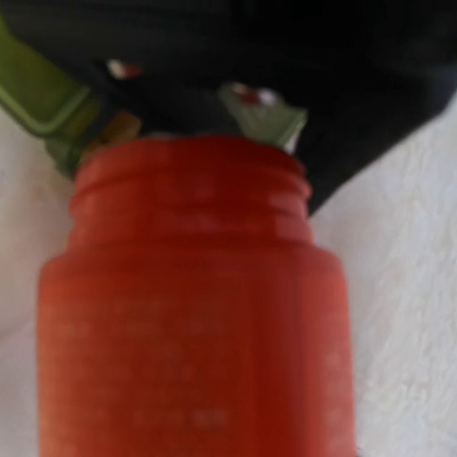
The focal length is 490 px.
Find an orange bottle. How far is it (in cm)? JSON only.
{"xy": [193, 316], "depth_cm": 5.6}
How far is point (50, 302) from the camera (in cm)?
6.6
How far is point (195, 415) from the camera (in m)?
0.054
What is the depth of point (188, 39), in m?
0.053
